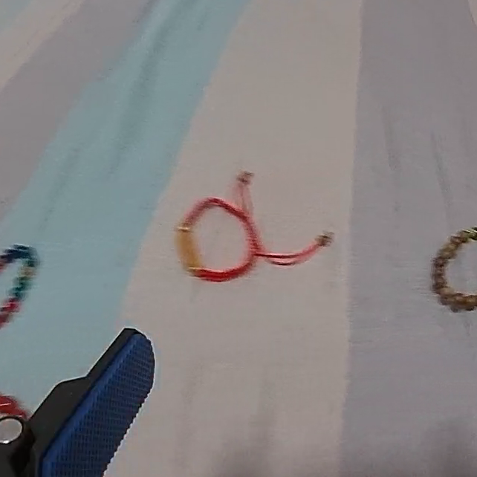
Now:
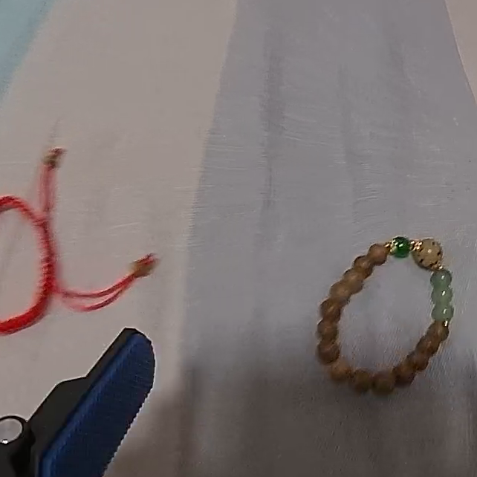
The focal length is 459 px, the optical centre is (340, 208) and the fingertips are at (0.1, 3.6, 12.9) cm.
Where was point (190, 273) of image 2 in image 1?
[353, 244]
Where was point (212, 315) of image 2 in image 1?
[368, 269]
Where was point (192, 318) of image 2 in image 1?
[356, 271]
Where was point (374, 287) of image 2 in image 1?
[462, 255]
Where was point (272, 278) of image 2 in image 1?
[403, 248]
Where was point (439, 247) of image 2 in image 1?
out of view
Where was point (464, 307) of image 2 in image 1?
out of view
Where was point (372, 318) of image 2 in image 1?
[462, 270]
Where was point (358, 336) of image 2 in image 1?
[455, 278]
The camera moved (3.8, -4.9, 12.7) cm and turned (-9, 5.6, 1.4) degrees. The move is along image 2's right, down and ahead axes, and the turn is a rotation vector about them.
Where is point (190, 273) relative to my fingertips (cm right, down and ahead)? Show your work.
Same point in image 1: (353, 244)
Lens distortion: small
Without the rotation = (353, 244) rotated by (9, -5.6, -1.4) degrees = (308, 172)
Parallax in x = 308 − 190 = 118 px
Pixels from centre = 308 − 340 = -32 px
Depth = (focal length × move right − pixels from centre × move ahead) ÷ parallax = (459 × 3.8 − (-32) × 12.7) ÷ 118 = (1744.2 − (-406.4)) ÷ 118 = 2150.6 ÷ 118 = 18.2 cm
Right of the camera ≈ -6.2 cm
Down from the camera ≈ 2.7 cm
From the fingertips = (right, down, depth) − fingertips = (-6.2, 2.7, 18.2) − (0.1, 3.6, 12.9) = (-6.3, -0.9, 5.3) cm
Would the fingertips close on that exact spot? no
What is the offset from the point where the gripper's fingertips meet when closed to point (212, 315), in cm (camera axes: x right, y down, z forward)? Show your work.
Same point in image 1: (368, 269)
Lens distortion: small
Without the rotation = (368, 269) rotated by (9, -5.6, -1.4) degrees = (324, 196)
Parallax in y = 196 − 315 = -119 px
Pixels from centre = 196 − 208 = -12 px
Depth = (focal length × move down − pixels from centre × move ahead) ÷ parallax = (459 × (-4.9) − (-12) × 12.7) ÷ (-119) = (-2249.1 − (-152.4)) ÷ (-119) = -2096.7 ÷ (-119) = 17.6 cm
Right of the camera ≈ -5.1 cm
Down from the camera ≈ 4.3 cm
From the fingertips = (right, down, depth) − fingertips = (-5.1, 4.3, 17.6) − (0.1, 3.6, 12.9) = (-5.2, 0.7, 4.7) cm
Would the fingertips close on that exact spot? no
